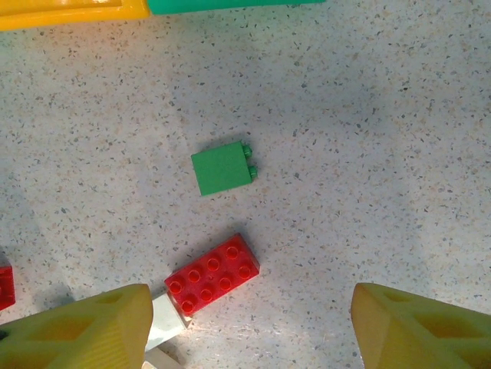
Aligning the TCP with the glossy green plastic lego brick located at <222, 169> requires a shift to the left.
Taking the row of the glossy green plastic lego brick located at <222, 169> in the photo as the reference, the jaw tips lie below it.
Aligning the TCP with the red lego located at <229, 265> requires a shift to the left.
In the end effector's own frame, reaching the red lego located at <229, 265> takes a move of 1.4 cm left, 7.3 cm down and 10.0 cm forward.
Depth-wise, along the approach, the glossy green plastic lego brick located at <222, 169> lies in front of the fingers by 13.2 cm.
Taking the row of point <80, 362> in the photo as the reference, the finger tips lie above it.
